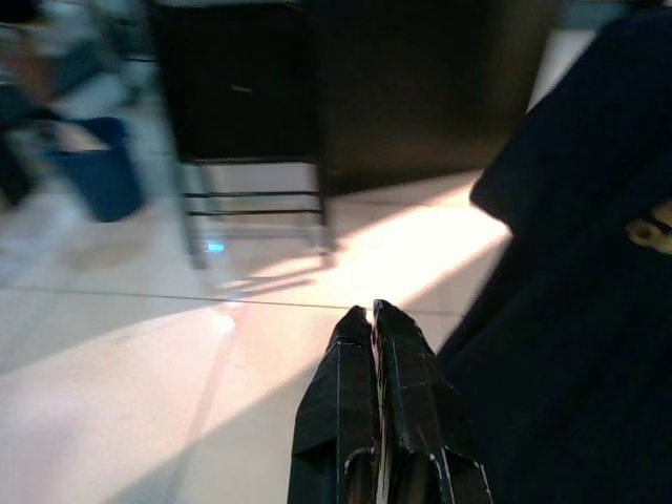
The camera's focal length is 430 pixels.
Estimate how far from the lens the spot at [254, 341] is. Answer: 0.991 meters
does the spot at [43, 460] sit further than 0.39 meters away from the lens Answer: yes
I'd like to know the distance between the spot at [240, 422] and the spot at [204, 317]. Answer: 0.284 meters
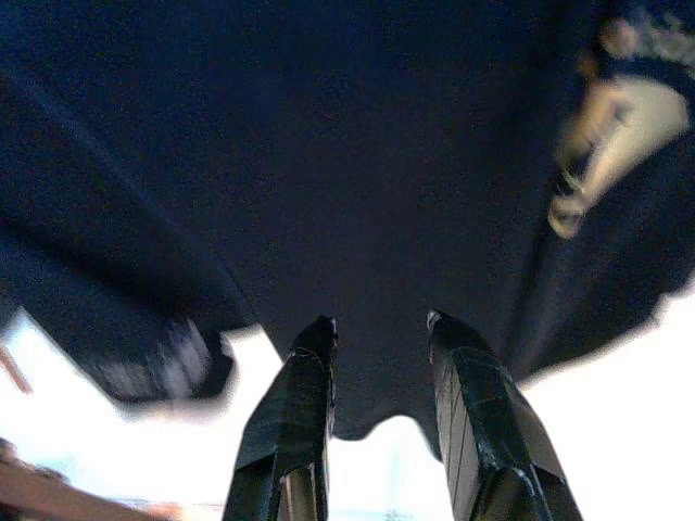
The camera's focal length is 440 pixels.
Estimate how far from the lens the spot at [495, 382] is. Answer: 0.076 meters
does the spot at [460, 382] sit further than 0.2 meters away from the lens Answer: no
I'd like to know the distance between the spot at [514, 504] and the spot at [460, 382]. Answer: 0.020 meters
